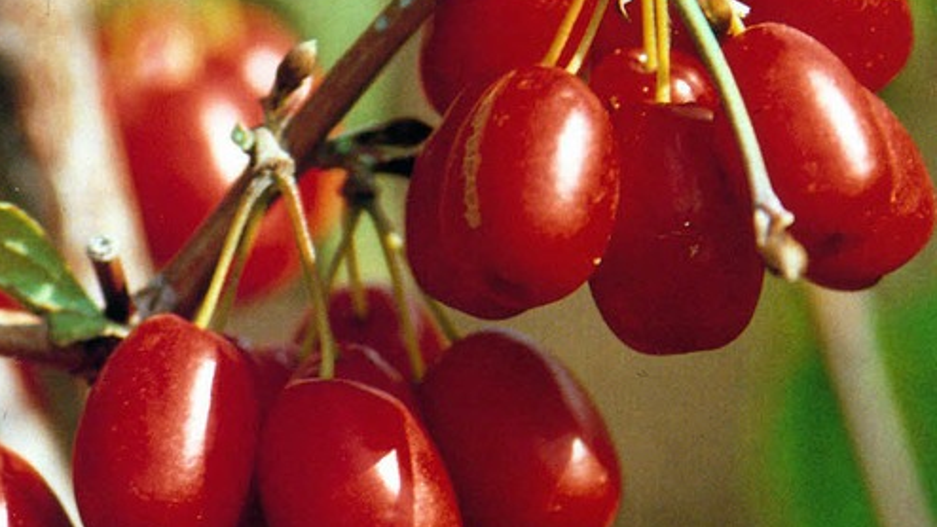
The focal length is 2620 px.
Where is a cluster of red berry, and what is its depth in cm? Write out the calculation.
Pixel: (348, 461)
Endpoints: (78, 442), (617, 480)
Size in pixels = sqrt((617 - 78)**2 + (480 - 442)**2) = 540 px
True size ~ 3.6 cm
Depth = focal length * true size / size in pixels = 2620 * 3.6 / 540 = 17.5 cm
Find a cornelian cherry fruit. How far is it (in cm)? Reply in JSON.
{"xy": [165, 448], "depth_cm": 17.2}
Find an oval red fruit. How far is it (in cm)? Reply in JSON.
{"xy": [359, 499], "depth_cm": 17.2}
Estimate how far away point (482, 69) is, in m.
0.180
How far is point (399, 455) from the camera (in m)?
0.174
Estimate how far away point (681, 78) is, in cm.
17.1
